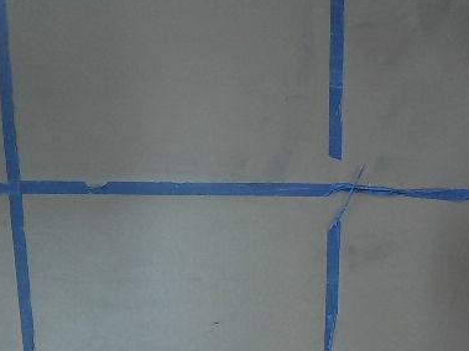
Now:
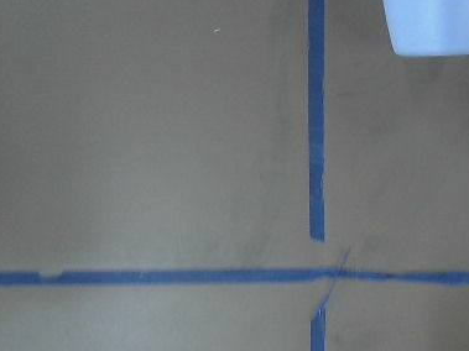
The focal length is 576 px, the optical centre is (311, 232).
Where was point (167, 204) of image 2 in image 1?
[202, 122]
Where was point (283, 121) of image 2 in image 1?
[307, 48]
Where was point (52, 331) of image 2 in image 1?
[96, 237]
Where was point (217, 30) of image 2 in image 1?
out of view
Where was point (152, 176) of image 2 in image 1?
[189, 96]
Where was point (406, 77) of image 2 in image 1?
[418, 9]
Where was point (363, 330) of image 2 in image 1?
[374, 242]
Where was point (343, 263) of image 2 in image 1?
[357, 180]
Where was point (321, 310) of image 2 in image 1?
[336, 223]
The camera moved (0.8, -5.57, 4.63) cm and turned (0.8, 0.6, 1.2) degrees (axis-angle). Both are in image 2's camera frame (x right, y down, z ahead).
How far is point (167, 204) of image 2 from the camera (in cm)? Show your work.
In image 1: (202, 122)
Lens distortion: small
With the camera's turn undone = (202, 122) rotated by (-0.8, -0.6, -1.2) degrees = (194, 132)
Parallax in y = 132 − 204 = -72 px
Pixels from centre = 132 − 232 = -100 px
Depth = (focal length × move down − pixels from centre × move ahead) ÷ parallax = (576 × (-5.57) − (-100) × 4.63) ÷ (-72) = (-3208.32 − (-463)) ÷ (-72) = -2745.32 ÷ (-72) = 38.1 cm
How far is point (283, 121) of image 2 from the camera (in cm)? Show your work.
In image 1: (307, 48)
Lens distortion: small
With the camera's turn undone = (307, 48) rotated by (-0.8, -0.6, -1.2) degrees = (297, 57)
Parallax in y = 57 − 121 = -64 px
Pixels from centre = 57 − 232 = -175 px
Depth = (focal length × move down − pixels from centre × move ahead) ÷ parallax = (576 × (-5.57) − (-175) × 4.63) ÷ (-64) = (-3208.32 − (-810.25)) ÷ (-64) = -2398.07 ÷ (-64) = 37.5 cm
